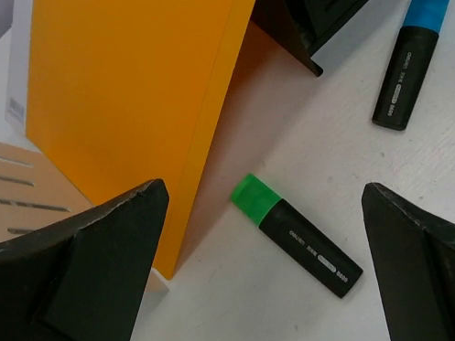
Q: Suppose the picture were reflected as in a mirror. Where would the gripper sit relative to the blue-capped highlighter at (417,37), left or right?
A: Right.
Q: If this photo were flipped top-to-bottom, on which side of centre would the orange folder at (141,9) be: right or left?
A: Left.
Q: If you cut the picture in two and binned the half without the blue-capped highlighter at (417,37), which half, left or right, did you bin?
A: Left.
